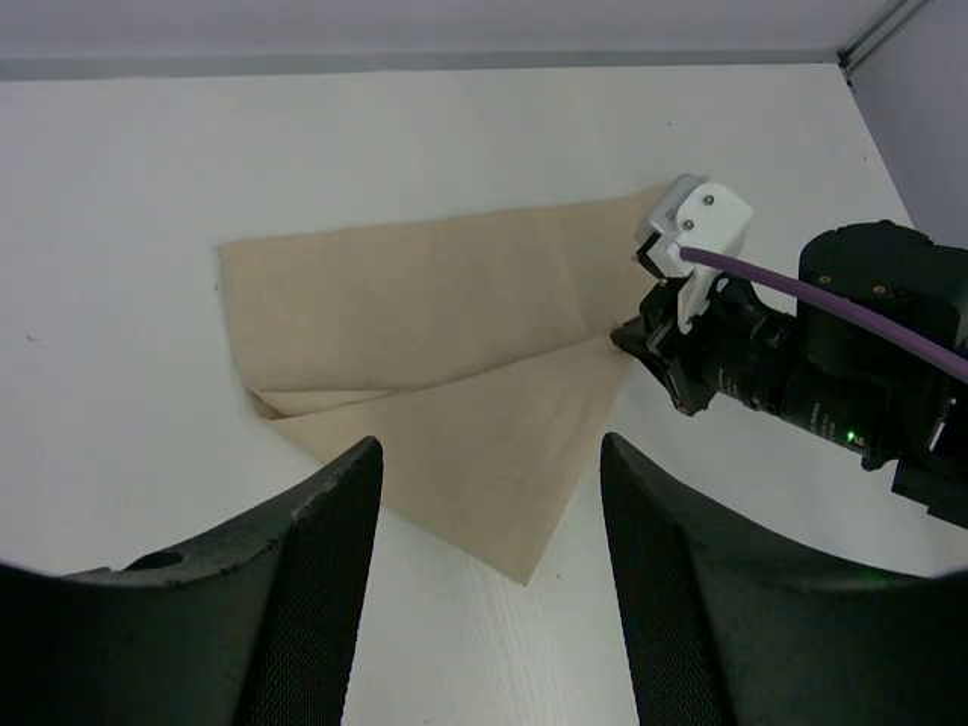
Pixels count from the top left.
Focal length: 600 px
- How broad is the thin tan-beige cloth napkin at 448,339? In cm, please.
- 30.0 centimetres
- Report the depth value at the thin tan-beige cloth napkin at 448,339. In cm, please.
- 50.9 centimetres
